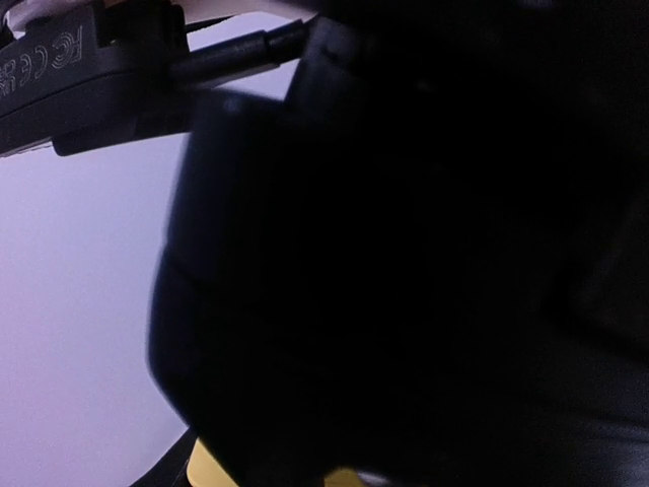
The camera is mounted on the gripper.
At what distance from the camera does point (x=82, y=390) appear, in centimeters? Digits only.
47.3
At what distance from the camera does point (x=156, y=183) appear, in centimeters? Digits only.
55.3
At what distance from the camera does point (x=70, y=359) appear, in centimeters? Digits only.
46.4
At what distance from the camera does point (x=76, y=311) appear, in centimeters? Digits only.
47.4
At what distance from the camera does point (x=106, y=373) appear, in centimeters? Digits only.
50.1
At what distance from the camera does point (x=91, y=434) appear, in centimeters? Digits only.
47.5
